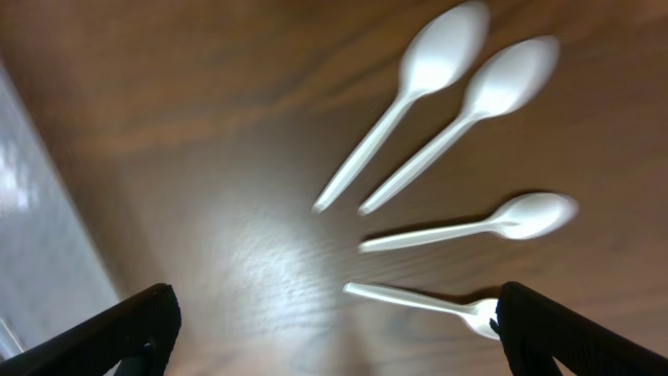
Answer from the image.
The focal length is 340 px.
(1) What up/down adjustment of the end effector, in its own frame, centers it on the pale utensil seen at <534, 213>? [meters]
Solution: Go 0.057 metres down.
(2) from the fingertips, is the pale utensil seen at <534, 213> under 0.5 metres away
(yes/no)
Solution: yes
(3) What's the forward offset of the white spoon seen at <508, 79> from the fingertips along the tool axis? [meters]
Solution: 0.168 metres more.
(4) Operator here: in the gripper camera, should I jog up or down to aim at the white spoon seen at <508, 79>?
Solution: Camera frame says up.
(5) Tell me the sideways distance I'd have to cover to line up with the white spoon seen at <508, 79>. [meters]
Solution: 0.120 metres right, roughly.
